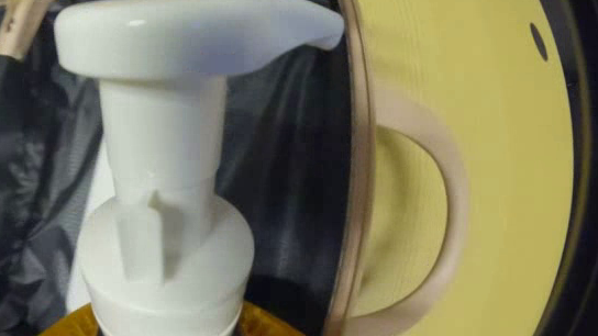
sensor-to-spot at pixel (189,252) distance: 7.6 centimeters.
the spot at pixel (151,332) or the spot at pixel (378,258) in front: The spot at pixel (151,332).
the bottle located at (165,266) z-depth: 7.3 centimeters.
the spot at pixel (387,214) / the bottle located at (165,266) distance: 24.0 centimeters.
